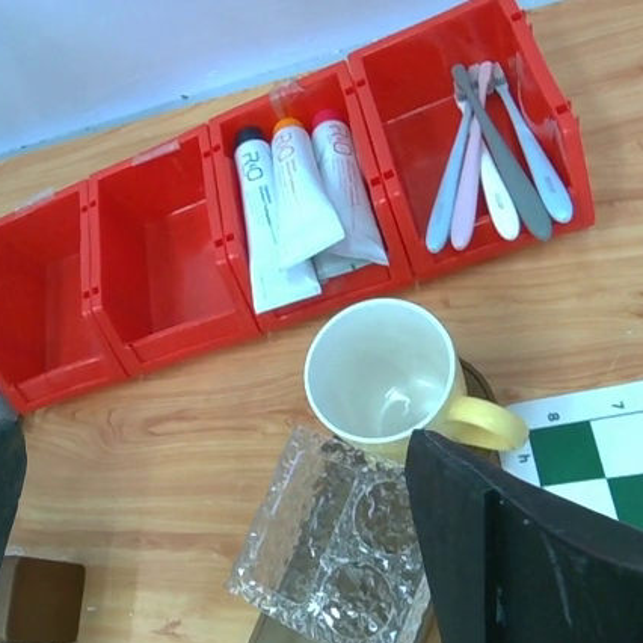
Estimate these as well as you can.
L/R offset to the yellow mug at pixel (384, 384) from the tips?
9.9 cm to the right
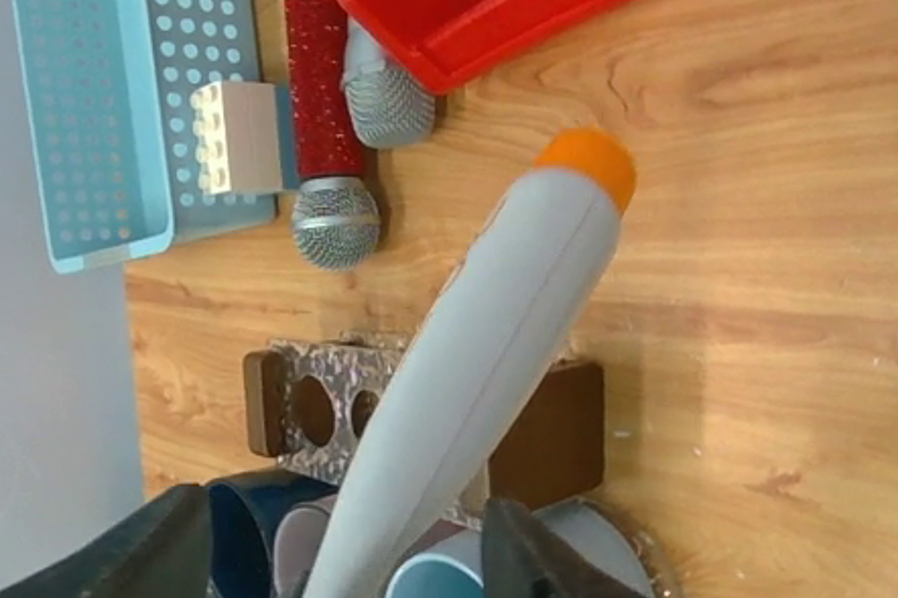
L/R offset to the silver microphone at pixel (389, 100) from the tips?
1.1 cm to the right
